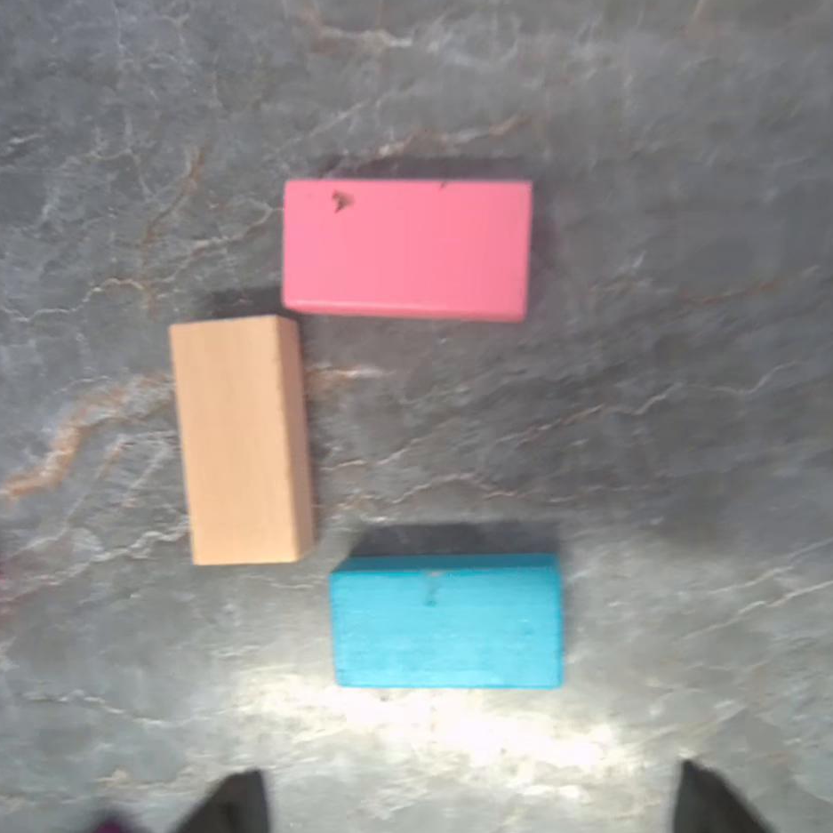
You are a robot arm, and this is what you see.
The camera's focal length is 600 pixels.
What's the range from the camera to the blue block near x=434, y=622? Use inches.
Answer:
About 6.0 inches from the camera.
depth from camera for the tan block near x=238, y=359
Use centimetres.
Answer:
Around 15.3 centimetres.
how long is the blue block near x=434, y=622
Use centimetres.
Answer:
It's about 5.9 centimetres long.
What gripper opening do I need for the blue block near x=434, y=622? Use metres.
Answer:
It measures about 0.032 metres.
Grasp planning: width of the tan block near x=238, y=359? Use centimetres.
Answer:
Best guess: 3.2 centimetres.
